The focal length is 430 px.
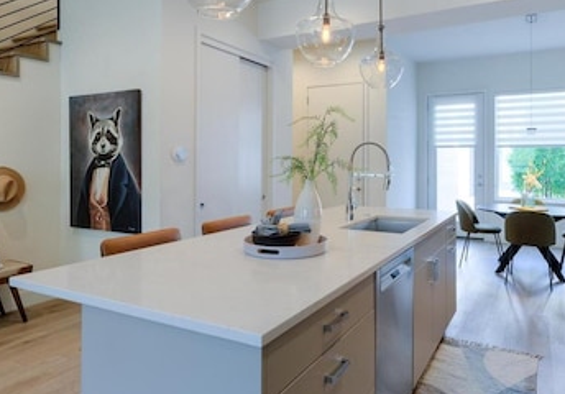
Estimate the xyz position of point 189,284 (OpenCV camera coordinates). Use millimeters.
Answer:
(-290, 284, 1412)

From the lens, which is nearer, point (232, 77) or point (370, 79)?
point (370, 79)

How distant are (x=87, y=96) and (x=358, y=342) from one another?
369cm

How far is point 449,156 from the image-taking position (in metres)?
7.54

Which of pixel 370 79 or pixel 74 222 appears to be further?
pixel 74 222

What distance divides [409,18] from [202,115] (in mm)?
2140

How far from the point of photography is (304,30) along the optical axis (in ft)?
9.36

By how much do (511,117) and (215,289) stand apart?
23.3 feet

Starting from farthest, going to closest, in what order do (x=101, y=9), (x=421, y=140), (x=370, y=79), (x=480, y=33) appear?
1. (x=421, y=140)
2. (x=480, y=33)
3. (x=101, y=9)
4. (x=370, y=79)

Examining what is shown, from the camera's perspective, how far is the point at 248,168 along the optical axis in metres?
4.86

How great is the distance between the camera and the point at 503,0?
3.46 meters

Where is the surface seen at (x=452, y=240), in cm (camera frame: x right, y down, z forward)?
(126, 32, 305)

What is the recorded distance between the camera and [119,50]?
3995 mm

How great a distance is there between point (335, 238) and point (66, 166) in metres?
3.31

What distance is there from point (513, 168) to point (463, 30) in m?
2.68

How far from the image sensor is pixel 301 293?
1.27m

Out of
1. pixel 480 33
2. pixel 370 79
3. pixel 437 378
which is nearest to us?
pixel 437 378

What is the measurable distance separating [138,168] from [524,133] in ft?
20.1

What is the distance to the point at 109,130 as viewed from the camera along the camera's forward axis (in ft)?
13.3

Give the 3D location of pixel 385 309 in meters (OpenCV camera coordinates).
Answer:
(0.44, 0.48, 1.77)

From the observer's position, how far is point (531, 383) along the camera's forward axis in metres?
2.43

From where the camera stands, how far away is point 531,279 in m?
4.80
